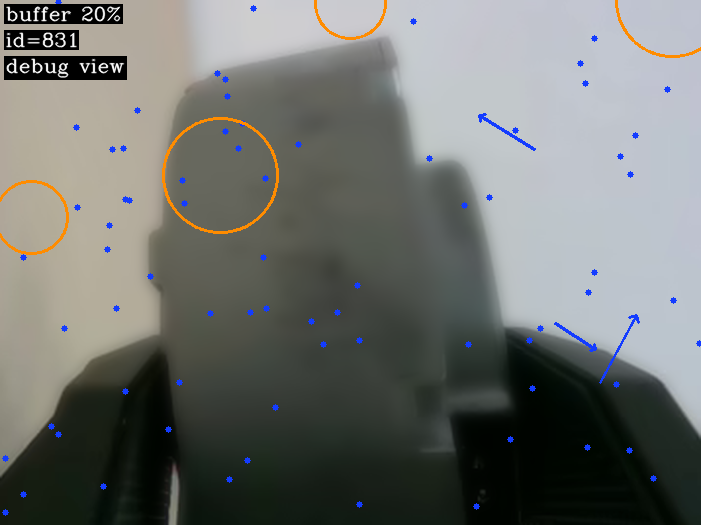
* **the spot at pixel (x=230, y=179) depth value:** 8.8 centimetres
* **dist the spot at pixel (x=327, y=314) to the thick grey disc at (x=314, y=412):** 1.0 centimetres
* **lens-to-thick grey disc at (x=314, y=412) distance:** 7.7 centimetres
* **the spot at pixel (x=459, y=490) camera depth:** 7.6 centimetres
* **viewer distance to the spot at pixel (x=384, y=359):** 7.7 centimetres
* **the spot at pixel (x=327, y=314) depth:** 8.0 centimetres
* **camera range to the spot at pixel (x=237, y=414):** 7.8 centimetres
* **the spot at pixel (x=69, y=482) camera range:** 6.4 centimetres
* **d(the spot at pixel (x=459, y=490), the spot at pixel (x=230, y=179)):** 4.2 centimetres
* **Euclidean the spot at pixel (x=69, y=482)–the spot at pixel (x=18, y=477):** 0.5 centimetres
